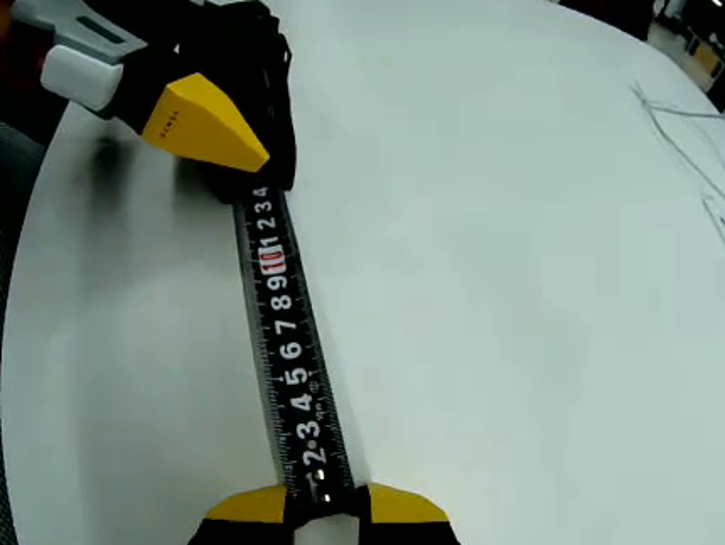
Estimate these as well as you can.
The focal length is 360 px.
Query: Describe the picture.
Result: Yellow-tipped gripper fingers are at the end of a black measuring tape with white numbers, stretched over a white table, with another yellow-tipped device at its far end.
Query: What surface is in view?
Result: A smooth white tabletop
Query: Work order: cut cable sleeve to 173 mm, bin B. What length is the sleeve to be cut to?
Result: The sleeve is to be cut to 173 mm.
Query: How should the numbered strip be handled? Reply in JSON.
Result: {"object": "numbered strip", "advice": "Grip it gently near the end, pull it straight, and avoid bending or creasing it."}
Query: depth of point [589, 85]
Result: 278 mm
